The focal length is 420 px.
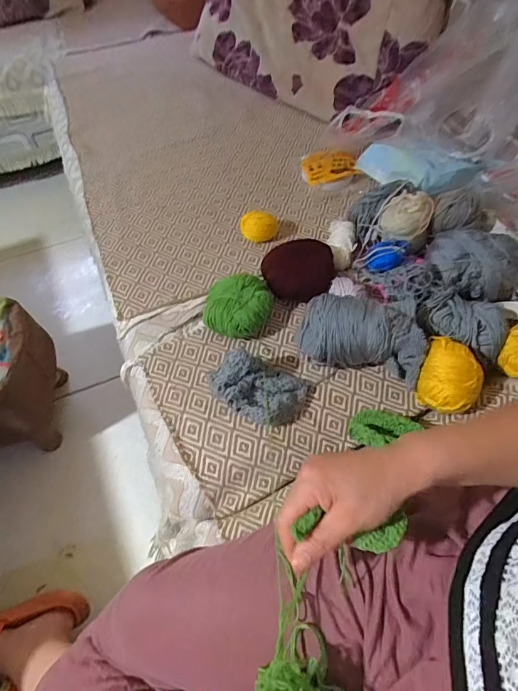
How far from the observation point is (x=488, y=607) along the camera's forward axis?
277 millimetres

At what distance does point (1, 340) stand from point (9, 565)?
0.408 meters

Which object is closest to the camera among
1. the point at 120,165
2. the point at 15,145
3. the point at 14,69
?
the point at 120,165

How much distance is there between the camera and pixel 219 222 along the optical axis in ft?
2.399

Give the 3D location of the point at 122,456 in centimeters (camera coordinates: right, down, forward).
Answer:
(-28.7, 23.4, 87.5)

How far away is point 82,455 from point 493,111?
1004mm

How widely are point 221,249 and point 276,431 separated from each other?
326 millimetres

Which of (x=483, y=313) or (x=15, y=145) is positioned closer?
(x=483, y=313)

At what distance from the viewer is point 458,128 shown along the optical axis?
864 millimetres

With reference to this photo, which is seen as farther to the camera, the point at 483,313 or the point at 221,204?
the point at 221,204

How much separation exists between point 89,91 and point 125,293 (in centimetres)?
70.6

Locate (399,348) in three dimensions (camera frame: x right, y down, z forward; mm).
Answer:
(176, 4, 522)

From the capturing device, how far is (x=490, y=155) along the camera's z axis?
75.5cm

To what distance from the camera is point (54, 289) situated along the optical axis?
3.868ft

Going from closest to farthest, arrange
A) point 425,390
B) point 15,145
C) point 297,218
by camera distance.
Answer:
point 425,390, point 297,218, point 15,145

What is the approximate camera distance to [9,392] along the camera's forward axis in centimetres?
72.9

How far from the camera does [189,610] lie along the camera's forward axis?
0.377 m

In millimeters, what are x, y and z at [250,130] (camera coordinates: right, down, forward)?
(-18, -467, 902)

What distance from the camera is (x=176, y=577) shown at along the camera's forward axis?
0.399 m

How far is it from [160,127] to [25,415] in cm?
65.8

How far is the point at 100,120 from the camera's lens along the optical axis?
927 millimetres

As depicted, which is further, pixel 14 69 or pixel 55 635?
pixel 14 69

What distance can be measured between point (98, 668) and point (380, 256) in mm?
626
